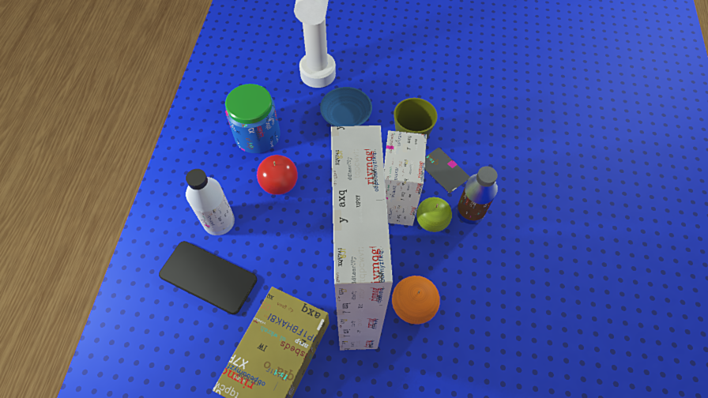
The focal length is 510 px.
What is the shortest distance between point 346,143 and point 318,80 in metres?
0.463

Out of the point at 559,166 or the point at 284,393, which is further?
the point at 559,166

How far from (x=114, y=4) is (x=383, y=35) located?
1715mm

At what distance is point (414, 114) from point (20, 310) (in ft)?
4.758

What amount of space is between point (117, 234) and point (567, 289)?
4.862ft

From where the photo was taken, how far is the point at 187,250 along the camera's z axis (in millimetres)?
858

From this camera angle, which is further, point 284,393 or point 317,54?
point 317,54

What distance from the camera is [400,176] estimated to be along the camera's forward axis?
2.508ft

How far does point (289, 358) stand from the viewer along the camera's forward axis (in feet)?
2.378

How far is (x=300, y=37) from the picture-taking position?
3.615ft

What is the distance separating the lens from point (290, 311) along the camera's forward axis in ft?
2.483

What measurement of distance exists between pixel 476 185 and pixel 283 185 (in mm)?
324

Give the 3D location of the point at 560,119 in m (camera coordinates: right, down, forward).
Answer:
(0.408, -0.157, 1.003)

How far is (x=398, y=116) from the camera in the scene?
93.6 centimetres

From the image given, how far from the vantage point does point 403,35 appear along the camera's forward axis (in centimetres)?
110.6

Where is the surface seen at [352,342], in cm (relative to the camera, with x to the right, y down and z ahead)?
(-0.2, 21.0, 74.4)

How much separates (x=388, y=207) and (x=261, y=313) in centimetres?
26.3

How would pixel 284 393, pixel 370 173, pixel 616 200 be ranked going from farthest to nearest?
1. pixel 616 200
2. pixel 284 393
3. pixel 370 173

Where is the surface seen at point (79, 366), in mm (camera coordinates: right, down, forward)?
(-419, 256, 776)

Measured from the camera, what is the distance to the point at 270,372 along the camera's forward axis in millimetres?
716

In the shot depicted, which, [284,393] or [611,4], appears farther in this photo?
[611,4]

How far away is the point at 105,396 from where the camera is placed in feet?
2.483

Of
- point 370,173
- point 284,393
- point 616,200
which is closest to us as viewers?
point 370,173
